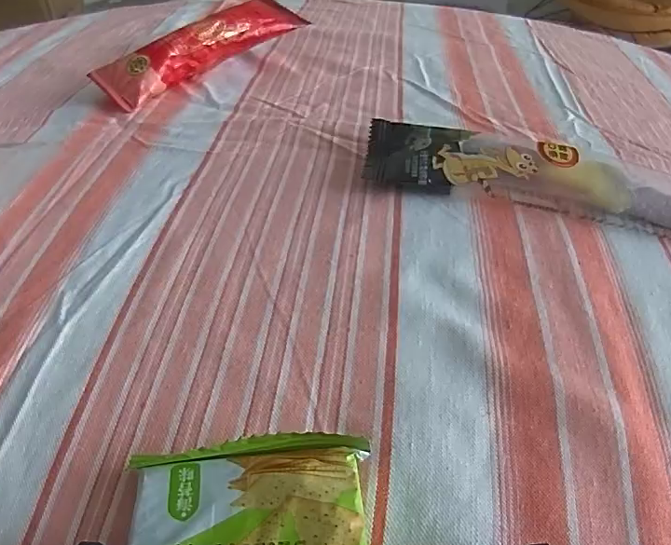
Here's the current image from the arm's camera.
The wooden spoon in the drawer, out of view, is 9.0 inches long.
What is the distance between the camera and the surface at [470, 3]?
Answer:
The surface at [470, 3] is at a depth of 2418 mm.
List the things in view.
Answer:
A red packet, a black and clear snack packet, a green and white packet, and a striped tablecloth are in view.
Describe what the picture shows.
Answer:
Three wrapped snack packets lie spread out on a cloth with red, pink and pale stripes.
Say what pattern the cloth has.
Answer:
Stripes
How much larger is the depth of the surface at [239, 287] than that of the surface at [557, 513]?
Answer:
Behind the surface at [557, 513], at a greater camera distance, sits the surface at [239, 287], by 57 mm.
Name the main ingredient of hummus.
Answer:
Chickpeas
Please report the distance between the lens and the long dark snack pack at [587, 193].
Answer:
The camera sees the long dark snack pack at [587, 193] at a depth of 217 mm.
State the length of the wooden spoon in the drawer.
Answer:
9.0 inches
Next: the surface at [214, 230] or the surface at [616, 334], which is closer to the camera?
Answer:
Comparing the surface at [214, 230] and the surface at [616, 334], the smaller distance from the camera belongs to the surface at [616, 334].
